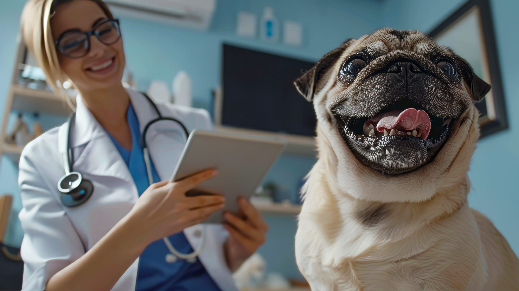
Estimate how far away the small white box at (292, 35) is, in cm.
282.2
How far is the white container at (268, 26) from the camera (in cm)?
276.2
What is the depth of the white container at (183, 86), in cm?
232.8
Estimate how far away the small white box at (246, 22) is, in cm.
276.0
